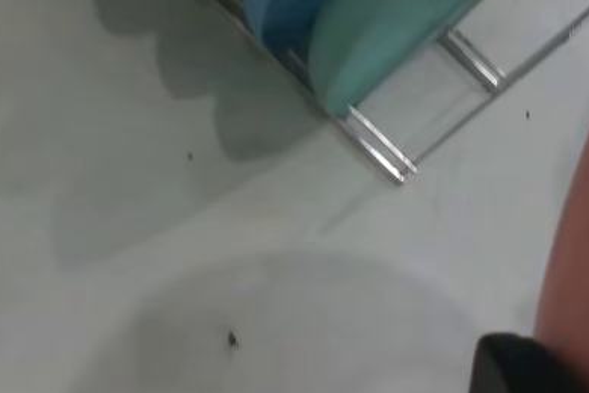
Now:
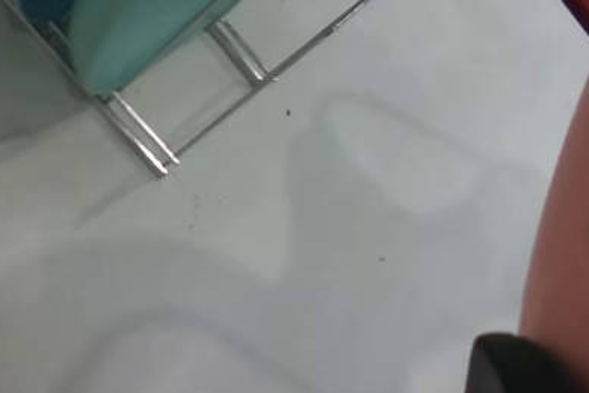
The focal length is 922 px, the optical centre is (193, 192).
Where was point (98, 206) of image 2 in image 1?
[340, 216]
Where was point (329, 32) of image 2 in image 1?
[568, 36]
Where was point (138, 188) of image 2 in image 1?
[377, 196]
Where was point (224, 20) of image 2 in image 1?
[455, 30]
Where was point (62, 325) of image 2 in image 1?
[313, 328]
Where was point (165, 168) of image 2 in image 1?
[403, 176]
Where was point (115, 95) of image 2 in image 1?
[352, 111]
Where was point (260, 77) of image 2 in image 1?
[496, 83]
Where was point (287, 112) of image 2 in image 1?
[526, 115]
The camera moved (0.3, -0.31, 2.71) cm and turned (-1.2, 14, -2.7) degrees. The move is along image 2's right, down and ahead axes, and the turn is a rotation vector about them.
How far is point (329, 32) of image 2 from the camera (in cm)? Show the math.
In image 1: (568, 36)
Lens distortion: small
Without the rotation = (568, 36) rotated by (1.2, -14, 2.7) degrees = (332, 38)
Parallax in y = 38 - 32 = 6 px, too small to triangulate
Depth by eye ≈ 47.9 cm
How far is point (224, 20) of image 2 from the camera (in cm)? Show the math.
In image 1: (455, 30)
Lens distortion: small
Without the rotation = (455, 30) rotated by (1.2, -14, 2.7) degrees = (231, 23)
Parallax in x = 231 - 224 = 7 px, too small to triangulate
Depth by eye ≈ 44.0 cm
